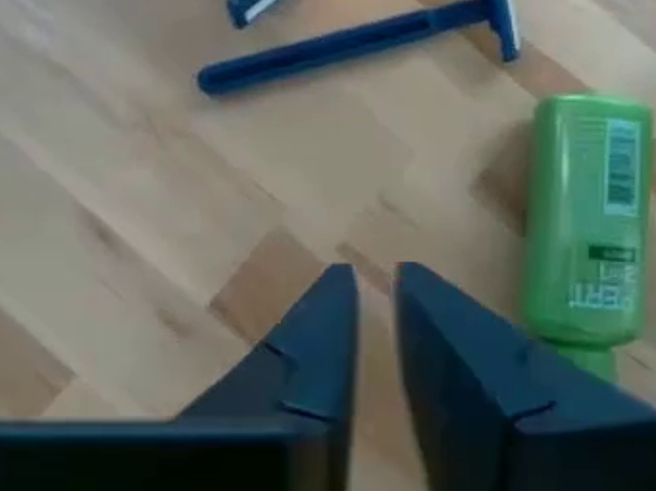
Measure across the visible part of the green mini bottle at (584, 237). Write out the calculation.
Real size ≈ 3.8 cm
Edge pixels: (526, 235), (647, 240)
Size in pixels = √((647 − 526)² + (240 − 235)²) = 121 px
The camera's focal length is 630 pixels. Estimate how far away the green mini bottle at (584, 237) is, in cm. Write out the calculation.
Depth = focal length × real size / size in pixels = 630 × 3.8 / 121 = 19.8 cm
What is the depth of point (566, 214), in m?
0.202
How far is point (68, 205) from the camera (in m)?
0.218
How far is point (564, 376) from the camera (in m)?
0.065
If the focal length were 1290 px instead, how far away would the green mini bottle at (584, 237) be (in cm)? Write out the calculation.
Depth = focal length × real size / size in pixels = 1290 × 3.8 / 121 = 40.5 cm
